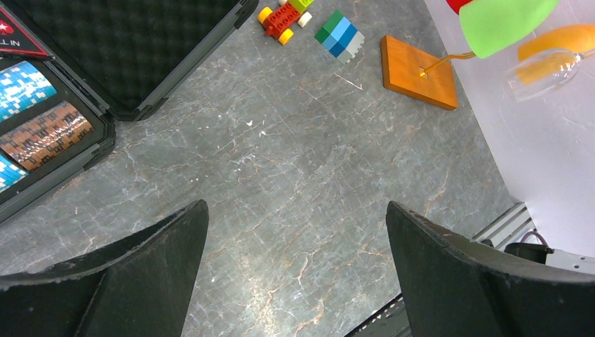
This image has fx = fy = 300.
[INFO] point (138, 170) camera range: 38 centimeters
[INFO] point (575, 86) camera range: 63 centimeters
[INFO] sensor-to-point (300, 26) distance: 56 centimeters
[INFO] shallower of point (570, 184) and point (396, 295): point (396, 295)
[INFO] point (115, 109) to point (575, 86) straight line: 84 centimeters
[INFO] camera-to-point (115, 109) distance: 33 centimeters
